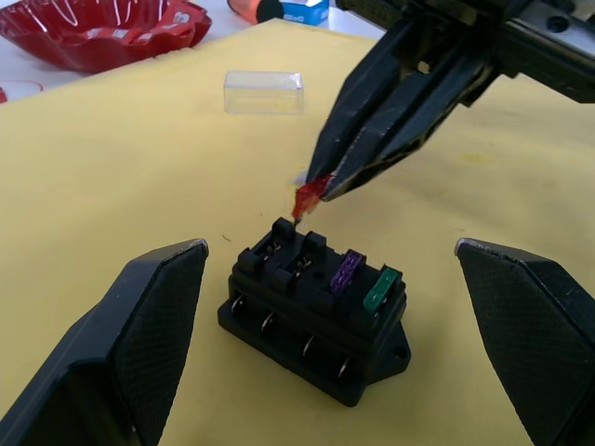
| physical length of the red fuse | 20 millimetres |
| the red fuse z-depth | 137 millimetres |
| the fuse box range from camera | 130 millimetres |
